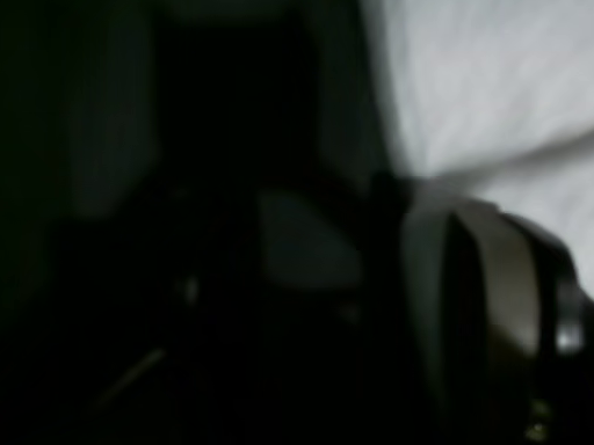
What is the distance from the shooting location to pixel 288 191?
0.508 feet

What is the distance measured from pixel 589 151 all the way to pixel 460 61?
0.036 m

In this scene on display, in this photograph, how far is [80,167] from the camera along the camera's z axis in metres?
0.167

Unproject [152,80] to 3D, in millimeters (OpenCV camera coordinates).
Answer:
(-34, -33, 163)

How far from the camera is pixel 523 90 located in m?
0.142

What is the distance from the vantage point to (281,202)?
0.155 meters

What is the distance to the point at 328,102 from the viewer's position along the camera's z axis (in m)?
0.152

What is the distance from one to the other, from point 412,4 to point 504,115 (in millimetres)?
33

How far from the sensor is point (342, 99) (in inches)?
5.97

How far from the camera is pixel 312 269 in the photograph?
15.3 cm

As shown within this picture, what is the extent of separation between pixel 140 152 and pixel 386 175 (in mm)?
61

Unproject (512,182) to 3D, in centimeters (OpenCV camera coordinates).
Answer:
(5.0, -0.9, 14.2)

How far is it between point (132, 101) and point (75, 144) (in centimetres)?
1.8

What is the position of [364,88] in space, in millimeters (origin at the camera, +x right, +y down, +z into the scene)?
(16, -31, 150)

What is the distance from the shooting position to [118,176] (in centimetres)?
16.5

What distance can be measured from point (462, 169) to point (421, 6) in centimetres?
3.8

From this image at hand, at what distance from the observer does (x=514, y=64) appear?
0.142 meters

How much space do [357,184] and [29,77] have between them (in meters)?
0.087
